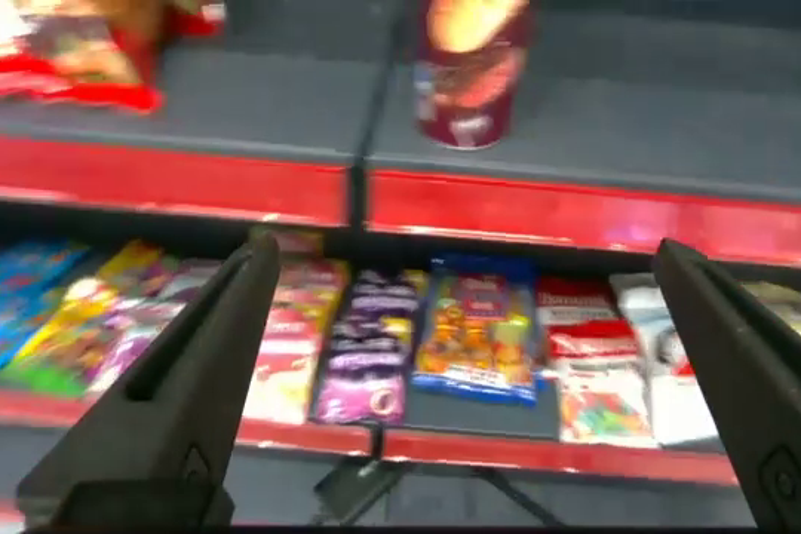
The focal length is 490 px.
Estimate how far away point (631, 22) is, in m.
0.496
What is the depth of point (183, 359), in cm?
8.5
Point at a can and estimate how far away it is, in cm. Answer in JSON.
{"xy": [475, 30], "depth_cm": 27.1}
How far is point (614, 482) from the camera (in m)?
0.983
